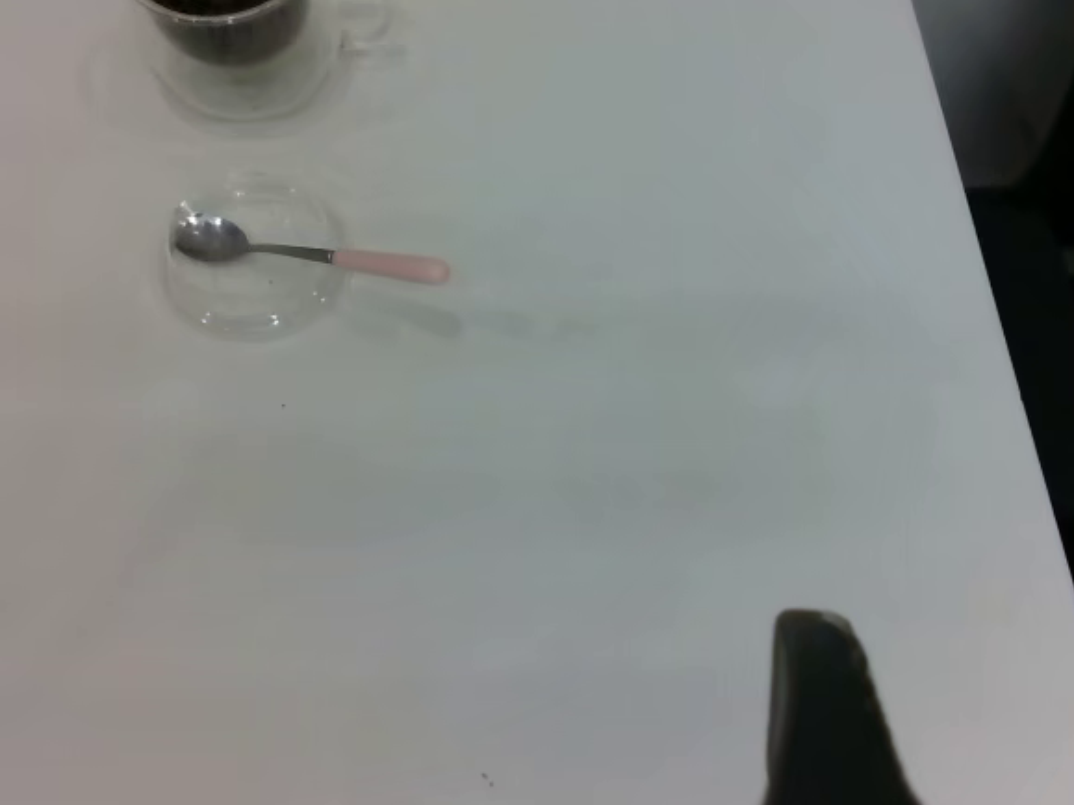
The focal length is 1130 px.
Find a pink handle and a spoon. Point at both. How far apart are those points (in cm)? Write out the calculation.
Pink handle: pixel (427, 269), depth ≈ 52.9 cm
Spoon: pixel (204, 236), depth ≈ 53.6 cm
Difference in the image plane ≈ 10.7 cm
Depth difference = 53.6 - 52.9 = 0.7 cm
Total distance = sqrt(difference in the image plane^2 + depth difference^2) = sqrt(10.7^2 + 0.7^2) = 10.7 cm
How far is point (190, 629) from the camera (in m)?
0.451
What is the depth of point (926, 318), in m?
0.534
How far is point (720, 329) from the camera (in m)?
0.527
